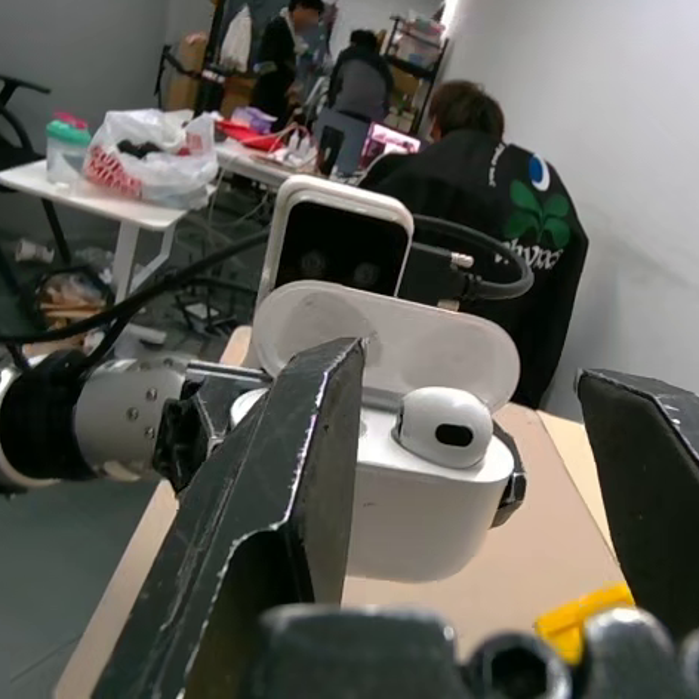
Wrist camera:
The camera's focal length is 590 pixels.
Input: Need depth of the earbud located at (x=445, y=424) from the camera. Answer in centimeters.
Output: 13.9 centimeters from the camera.
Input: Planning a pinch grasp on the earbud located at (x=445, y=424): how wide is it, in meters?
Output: Roughly 0.024 meters.
